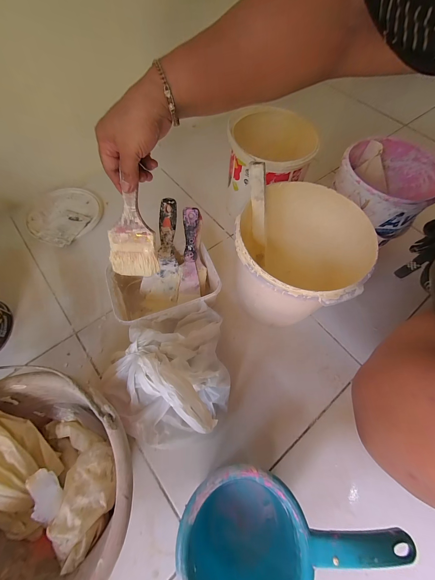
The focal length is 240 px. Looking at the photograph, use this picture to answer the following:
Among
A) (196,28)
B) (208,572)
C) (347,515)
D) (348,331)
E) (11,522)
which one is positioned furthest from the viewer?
(196,28)

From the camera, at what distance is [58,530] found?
0.27 meters

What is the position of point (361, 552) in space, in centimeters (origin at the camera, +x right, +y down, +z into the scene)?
(15.1, 27.4, 24.7)

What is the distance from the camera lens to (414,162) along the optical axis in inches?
18.53

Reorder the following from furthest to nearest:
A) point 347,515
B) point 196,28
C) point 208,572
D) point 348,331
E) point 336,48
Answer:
point 196,28
point 348,331
point 347,515
point 208,572
point 336,48

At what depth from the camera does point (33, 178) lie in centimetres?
59.3

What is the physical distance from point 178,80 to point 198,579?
52.0 cm

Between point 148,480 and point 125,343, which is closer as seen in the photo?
point 148,480

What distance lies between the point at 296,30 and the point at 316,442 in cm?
54.5

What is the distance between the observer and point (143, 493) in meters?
0.36

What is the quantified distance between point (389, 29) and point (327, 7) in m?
0.06

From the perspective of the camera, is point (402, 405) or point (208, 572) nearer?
point (402, 405)

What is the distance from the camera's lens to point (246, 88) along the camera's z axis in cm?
26.4

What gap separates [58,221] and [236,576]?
698 millimetres

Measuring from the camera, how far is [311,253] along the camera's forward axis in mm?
457

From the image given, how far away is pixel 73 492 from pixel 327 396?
16.05 inches

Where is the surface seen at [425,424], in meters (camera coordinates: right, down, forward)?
(0.132, 0.086, 0.150)

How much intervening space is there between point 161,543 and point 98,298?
1.369ft

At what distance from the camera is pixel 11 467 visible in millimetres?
284

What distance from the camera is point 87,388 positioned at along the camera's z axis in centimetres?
28.1

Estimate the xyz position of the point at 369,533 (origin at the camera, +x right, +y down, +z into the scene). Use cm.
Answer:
(16.8, 26.9, 26.1)

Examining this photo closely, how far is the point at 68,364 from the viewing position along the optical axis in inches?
17.32
